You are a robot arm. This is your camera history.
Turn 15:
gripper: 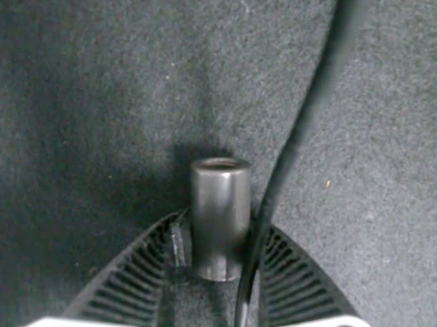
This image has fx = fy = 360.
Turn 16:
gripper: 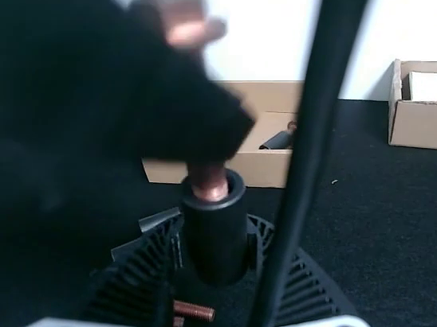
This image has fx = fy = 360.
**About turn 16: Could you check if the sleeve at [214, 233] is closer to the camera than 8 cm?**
No

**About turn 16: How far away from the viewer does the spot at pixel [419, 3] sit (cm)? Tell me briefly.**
Roughly 34.9 cm.

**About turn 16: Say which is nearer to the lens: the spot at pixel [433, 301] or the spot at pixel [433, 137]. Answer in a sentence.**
It looks like the spot at pixel [433, 301] is nearer.

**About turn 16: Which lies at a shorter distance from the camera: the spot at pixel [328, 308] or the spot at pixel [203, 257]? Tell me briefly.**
The spot at pixel [328, 308], it seems.

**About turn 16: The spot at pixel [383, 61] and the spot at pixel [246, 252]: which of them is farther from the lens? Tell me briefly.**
Looks like the spot at pixel [383, 61].

